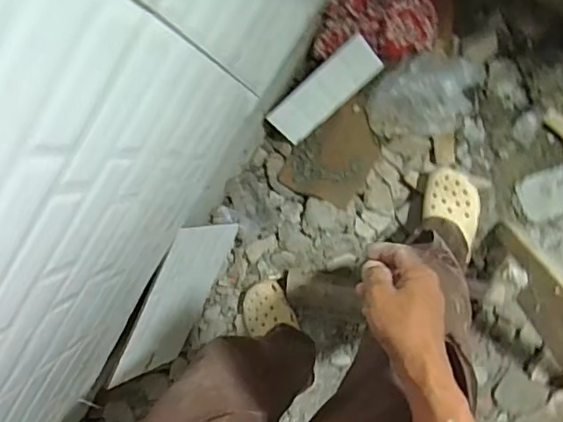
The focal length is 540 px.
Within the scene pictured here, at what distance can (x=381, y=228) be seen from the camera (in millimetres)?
1237

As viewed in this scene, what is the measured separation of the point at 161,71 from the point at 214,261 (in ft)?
2.673

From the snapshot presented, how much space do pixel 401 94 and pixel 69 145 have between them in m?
0.883

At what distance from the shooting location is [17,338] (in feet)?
1.640

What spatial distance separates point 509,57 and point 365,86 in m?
0.317

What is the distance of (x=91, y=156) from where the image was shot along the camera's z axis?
16.34 inches

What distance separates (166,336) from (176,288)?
0.142m

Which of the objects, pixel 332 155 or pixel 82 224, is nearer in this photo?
pixel 82 224

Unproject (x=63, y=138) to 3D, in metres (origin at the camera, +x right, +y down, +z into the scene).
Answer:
(-0.145, -0.048, 0.360)

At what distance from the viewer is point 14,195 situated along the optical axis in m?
0.346

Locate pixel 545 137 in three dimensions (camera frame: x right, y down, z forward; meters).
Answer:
(0.574, -0.159, 1.177)

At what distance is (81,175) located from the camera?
0.417 meters

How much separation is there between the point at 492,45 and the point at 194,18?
0.909m

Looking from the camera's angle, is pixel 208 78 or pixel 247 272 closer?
pixel 208 78

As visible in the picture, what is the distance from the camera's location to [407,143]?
1.234 metres

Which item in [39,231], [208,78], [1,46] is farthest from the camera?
[208,78]

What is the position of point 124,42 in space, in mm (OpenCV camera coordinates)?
(-105, -113, 362)

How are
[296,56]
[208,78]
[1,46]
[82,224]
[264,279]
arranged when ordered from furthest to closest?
1. [264,279]
2. [296,56]
3. [208,78]
4. [82,224]
5. [1,46]

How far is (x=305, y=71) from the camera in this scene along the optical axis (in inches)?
46.87

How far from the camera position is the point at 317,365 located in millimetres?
1253

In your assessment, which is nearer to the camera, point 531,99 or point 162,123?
point 162,123

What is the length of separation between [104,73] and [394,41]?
85.1cm

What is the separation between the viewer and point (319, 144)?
4.043 ft
